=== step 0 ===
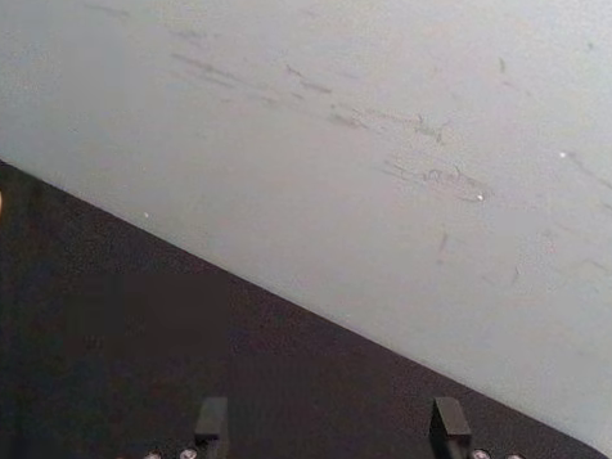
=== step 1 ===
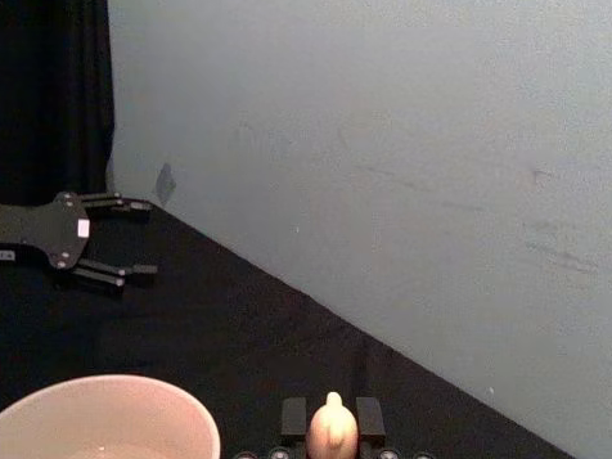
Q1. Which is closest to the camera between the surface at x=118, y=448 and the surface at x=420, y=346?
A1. The surface at x=118, y=448

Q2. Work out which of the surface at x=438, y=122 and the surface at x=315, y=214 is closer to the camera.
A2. The surface at x=438, y=122

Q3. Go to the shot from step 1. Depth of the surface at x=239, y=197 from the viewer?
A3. Around 28 inches

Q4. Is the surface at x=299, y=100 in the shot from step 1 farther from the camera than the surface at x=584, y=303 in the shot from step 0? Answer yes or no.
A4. Yes

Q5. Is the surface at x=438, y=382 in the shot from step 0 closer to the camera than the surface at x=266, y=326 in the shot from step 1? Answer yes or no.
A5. Yes

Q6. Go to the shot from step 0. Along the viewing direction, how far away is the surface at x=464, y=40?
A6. Around 14 inches

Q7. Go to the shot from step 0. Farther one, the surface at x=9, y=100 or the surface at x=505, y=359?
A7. The surface at x=9, y=100

